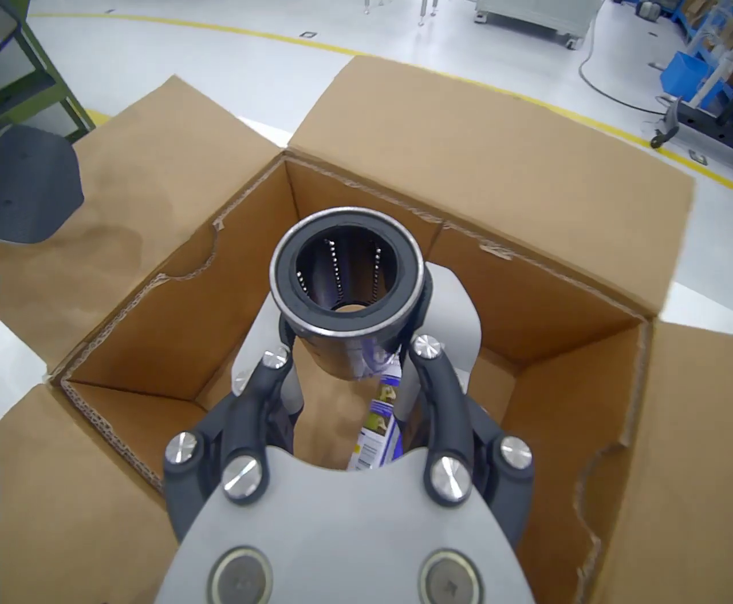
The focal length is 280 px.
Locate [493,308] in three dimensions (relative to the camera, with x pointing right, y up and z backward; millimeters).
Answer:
(123, -17, -239)

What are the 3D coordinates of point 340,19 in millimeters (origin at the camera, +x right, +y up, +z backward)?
(-120, 2405, -2288)

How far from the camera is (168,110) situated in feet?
0.728

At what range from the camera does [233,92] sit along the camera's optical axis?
5.436ft

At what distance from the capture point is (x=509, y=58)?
79.13 inches

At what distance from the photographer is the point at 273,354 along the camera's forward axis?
89 millimetres

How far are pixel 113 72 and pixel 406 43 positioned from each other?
2201 mm

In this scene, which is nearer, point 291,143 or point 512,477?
point 512,477

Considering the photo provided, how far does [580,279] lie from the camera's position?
17.4 centimetres

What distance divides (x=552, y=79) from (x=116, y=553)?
9.537ft

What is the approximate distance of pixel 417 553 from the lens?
0.047 metres

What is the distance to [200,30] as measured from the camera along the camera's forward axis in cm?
210.7

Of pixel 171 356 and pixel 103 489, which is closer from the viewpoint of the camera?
pixel 103 489

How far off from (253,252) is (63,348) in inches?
5.88

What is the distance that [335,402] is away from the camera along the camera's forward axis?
11.31 inches

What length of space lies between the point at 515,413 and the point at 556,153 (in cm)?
24.3

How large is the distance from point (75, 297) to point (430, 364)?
0.723 ft

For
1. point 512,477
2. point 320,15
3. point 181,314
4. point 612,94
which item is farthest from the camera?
point 320,15

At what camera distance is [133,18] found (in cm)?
225.4

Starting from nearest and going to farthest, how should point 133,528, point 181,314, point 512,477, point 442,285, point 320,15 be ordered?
point 512,477 → point 442,285 → point 133,528 → point 181,314 → point 320,15

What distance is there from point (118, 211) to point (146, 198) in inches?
0.81

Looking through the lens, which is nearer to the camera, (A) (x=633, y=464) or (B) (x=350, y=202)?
(A) (x=633, y=464)

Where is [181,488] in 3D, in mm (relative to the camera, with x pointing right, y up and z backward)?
(-40, -46, -60)
